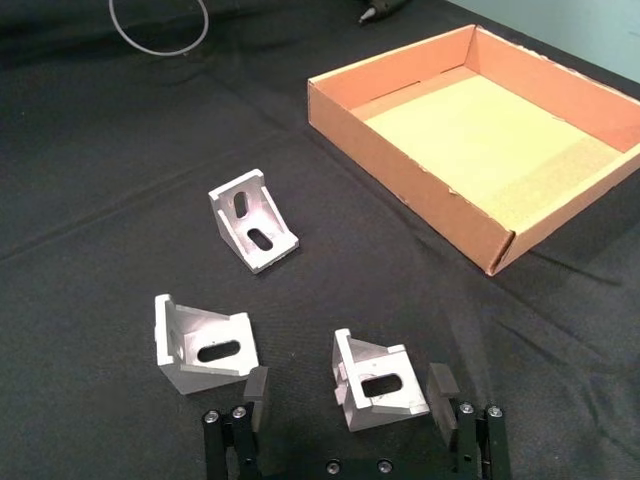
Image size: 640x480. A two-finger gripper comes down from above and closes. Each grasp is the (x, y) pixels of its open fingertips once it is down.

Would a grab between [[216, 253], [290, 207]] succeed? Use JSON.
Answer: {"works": true}

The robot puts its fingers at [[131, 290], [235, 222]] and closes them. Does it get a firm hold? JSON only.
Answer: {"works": false, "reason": "finger_hits_object"}

